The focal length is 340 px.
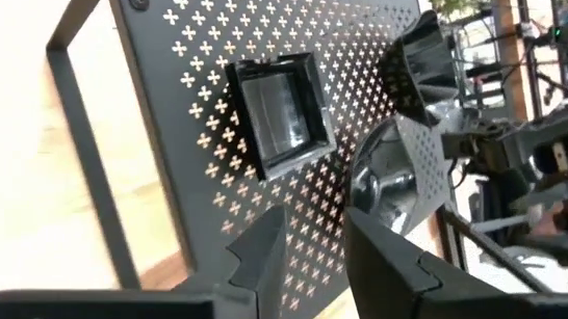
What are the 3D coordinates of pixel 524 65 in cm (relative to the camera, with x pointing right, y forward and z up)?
(101.2, 139.2, 39.4)

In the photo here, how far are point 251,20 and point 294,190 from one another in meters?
0.109

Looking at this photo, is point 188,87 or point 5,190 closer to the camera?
point 188,87

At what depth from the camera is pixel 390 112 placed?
0.312 metres

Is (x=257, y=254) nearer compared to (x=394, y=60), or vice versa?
(x=257, y=254)

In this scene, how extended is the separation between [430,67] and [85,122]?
319 millimetres

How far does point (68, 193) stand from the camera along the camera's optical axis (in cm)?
26.4

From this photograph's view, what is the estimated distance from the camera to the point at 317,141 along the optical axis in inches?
8.50

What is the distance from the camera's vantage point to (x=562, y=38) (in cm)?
140.6

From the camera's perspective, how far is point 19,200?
0.243 meters

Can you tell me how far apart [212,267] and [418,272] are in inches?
1.58

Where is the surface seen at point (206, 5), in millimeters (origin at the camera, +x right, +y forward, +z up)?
(-42, 184, 84)

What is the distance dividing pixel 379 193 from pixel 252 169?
4.03 inches

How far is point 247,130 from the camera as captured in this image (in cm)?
18.2

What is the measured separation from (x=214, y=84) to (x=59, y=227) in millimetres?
179

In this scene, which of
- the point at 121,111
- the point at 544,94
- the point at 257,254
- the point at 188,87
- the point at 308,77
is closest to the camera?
the point at 257,254

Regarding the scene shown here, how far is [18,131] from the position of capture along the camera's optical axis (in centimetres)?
24.7

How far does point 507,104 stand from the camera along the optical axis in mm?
1437

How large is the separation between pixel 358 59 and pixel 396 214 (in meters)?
0.131

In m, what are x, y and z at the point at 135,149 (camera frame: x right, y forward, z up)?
(-0.133, 0.303, 0.009)

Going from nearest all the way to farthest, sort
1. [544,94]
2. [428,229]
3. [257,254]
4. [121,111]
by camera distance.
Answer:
[257,254], [121,111], [428,229], [544,94]

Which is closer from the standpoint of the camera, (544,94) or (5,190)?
(5,190)

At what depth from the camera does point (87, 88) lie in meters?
0.281
